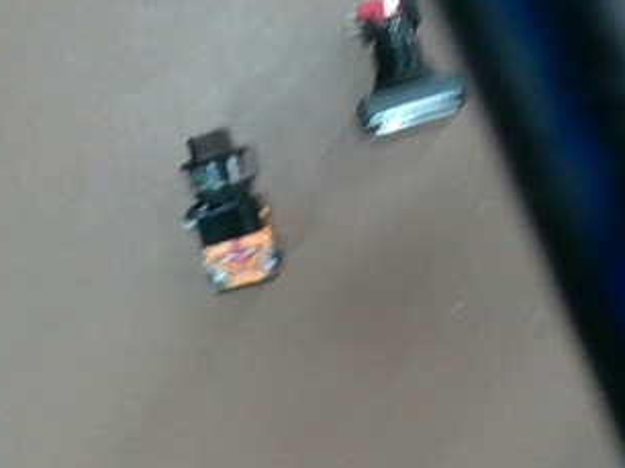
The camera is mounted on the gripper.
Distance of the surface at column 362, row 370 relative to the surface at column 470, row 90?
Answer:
153 mm
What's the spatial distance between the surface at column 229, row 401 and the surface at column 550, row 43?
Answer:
243 mm
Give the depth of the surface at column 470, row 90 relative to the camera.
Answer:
403 mm
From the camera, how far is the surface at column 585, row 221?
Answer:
413 mm
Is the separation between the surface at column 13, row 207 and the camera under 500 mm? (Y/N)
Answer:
Y
